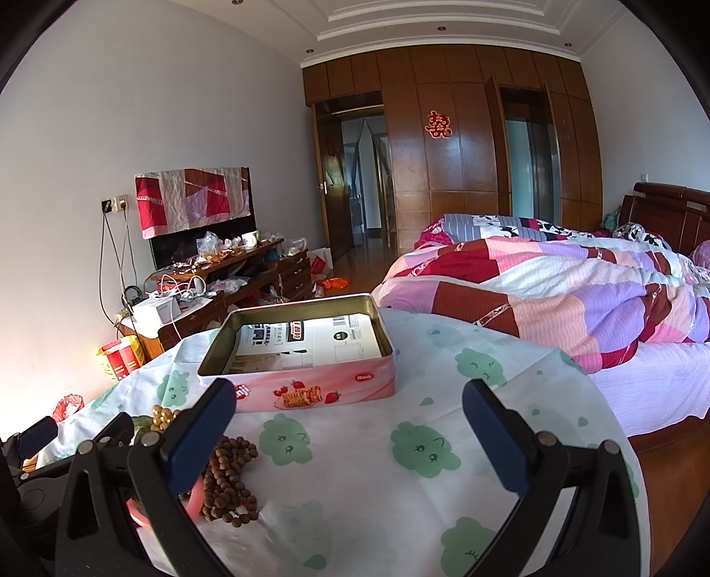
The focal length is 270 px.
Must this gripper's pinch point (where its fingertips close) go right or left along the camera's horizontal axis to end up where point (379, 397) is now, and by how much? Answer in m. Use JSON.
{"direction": "right", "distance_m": 0.026}

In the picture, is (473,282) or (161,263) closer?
(473,282)

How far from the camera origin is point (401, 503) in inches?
4.85

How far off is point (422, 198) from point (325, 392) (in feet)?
9.246

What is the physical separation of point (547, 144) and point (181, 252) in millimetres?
3787

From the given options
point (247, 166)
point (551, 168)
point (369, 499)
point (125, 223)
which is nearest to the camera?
point (369, 499)

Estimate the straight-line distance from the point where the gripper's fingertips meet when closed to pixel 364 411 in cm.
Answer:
9.0

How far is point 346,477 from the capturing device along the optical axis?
14.8cm

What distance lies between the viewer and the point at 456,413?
0.179 m

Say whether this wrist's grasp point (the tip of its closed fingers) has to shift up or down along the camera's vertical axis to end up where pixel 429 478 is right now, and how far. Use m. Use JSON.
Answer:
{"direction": "down", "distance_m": 0.070}

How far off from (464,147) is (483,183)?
415 millimetres

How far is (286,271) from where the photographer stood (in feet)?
6.134

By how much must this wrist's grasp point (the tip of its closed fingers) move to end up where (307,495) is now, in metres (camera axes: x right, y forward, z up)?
(-0.026, 0.009, -0.084)

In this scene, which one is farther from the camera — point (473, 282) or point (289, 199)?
point (289, 199)

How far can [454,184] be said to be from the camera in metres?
2.429

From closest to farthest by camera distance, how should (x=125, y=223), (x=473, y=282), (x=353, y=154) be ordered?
(x=473, y=282) → (x=125, y=223) → (x=353, y=154)

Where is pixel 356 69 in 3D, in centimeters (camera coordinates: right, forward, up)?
(11.8, 224.2, 266.7)

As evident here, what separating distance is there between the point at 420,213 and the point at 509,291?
2450 mm

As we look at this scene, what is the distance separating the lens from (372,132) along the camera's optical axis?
3294mm

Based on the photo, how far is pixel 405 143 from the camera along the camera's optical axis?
246.7cm

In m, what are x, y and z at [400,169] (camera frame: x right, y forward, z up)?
(0.578, 2.610, 1.422)

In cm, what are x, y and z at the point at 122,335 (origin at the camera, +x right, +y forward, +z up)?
(-104.5, 94.3, -15.1)

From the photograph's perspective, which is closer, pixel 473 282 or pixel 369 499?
pixel 369 499

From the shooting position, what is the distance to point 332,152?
121.44 inches

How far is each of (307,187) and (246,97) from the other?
1229 millimetres

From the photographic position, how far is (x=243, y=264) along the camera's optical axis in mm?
1669

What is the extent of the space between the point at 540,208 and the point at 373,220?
7.836 ft
